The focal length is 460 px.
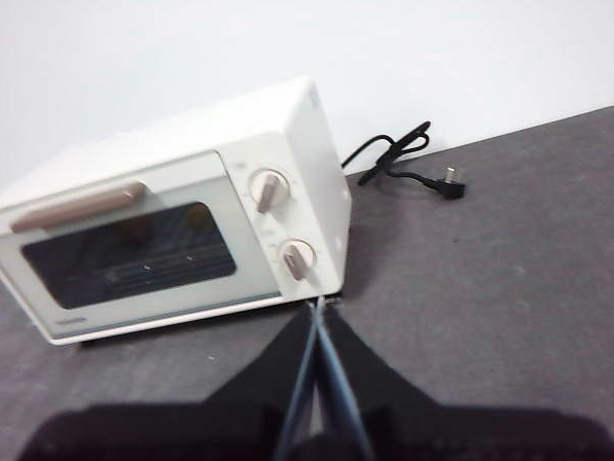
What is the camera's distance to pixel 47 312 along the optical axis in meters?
0.541

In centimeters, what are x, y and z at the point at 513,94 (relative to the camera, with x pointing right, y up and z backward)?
(31.6, 20.9, -70.2)

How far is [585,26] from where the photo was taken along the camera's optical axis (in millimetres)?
644

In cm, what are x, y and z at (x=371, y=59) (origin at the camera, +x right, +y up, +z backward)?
(9.8, 25.9, -69.7)

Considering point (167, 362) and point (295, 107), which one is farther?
point (167, 362)

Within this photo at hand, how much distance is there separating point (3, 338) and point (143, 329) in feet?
0.843

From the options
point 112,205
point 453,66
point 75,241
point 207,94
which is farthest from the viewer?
point 207,94

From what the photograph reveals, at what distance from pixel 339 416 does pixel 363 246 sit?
496 millimetres

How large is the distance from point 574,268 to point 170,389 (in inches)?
15.92

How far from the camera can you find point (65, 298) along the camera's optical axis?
529mm

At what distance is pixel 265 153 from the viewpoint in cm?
40.4

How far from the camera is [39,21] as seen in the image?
718mm

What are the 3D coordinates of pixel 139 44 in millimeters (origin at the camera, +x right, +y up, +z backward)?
(-258, 286, -722)

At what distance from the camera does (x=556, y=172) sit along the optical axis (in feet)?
1.917

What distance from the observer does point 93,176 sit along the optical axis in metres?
0.445

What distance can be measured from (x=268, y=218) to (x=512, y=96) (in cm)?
48.4

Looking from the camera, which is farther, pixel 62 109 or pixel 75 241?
pixel 62 109

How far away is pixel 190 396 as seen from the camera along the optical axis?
0.447 metres

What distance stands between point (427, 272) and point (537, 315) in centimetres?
12.4

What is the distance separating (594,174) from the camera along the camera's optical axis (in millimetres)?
554

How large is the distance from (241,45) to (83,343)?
18.62 inches

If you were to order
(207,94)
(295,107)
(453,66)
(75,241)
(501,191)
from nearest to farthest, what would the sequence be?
(295,107), (75,241), (501,191), (453,66), (207,94)
